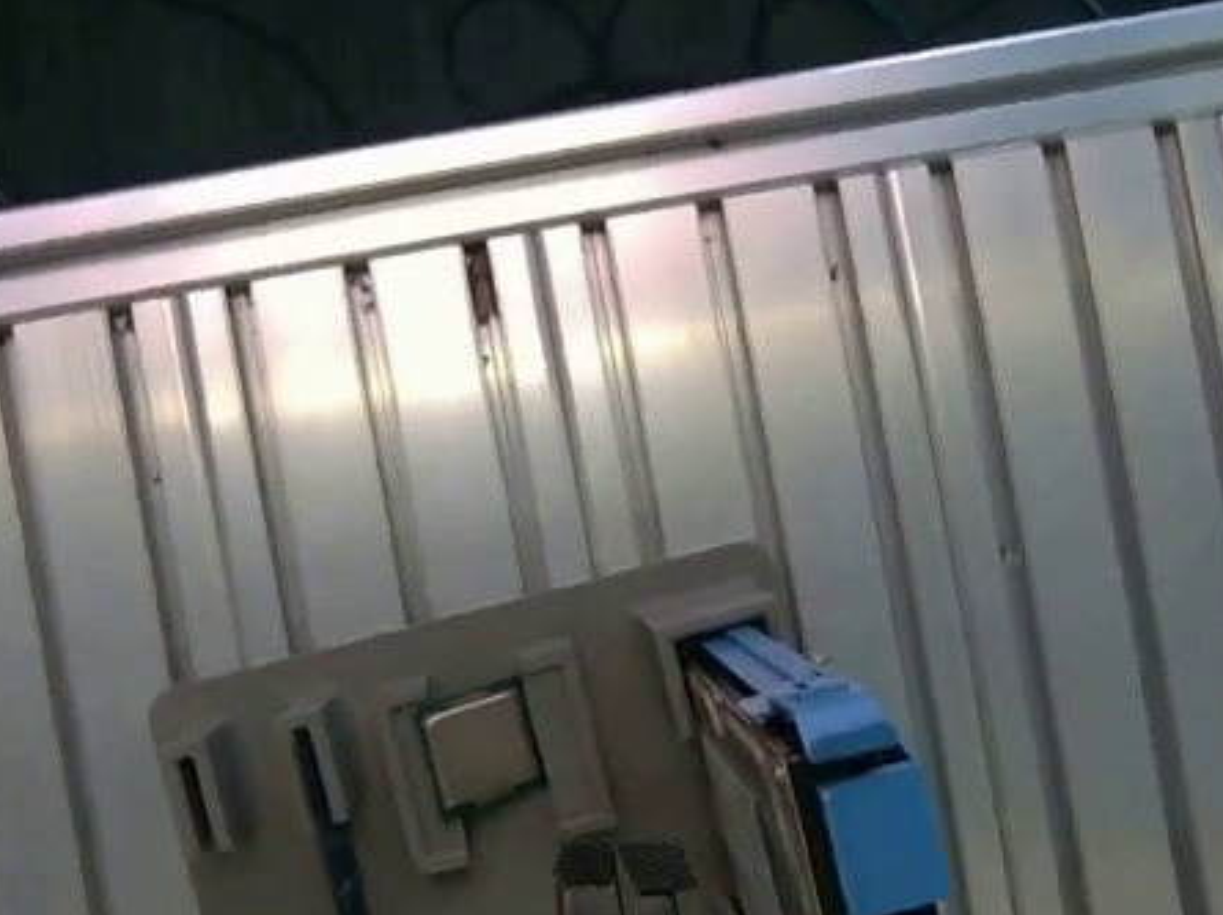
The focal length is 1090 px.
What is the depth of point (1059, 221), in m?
0.37
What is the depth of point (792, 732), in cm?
21.1
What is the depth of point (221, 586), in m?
0.36
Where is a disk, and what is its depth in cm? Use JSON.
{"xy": [790, 746], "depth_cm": 21.0}
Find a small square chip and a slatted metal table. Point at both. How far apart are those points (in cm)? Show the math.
Small square chip: at (476, 746), depth ≈ 34.1 cm
Slatted metal table: at (993, 402), depth ≈ 36.8 cm
Offset across the image ≈ 20.5 cm
Depth offset = 36.8 - 34.1 = 2.7 cm
Total distance = sqrt(offset across the image^2 + depth offset^2) = sqrt(20.5^2 + 2.7^2) = 20.7 cm
